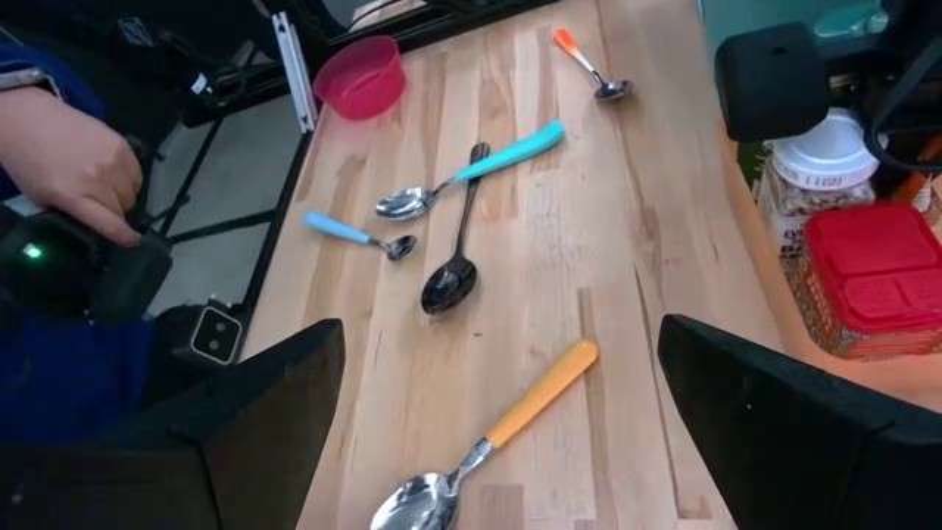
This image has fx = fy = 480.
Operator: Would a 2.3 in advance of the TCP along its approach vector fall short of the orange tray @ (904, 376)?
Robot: Yep
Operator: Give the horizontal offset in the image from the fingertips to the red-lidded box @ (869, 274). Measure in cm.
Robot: 17 cm right
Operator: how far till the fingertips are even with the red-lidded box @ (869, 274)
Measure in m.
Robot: 0.10 m
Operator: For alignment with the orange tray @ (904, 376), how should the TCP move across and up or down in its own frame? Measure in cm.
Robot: 23 cm right, then 9 cm down
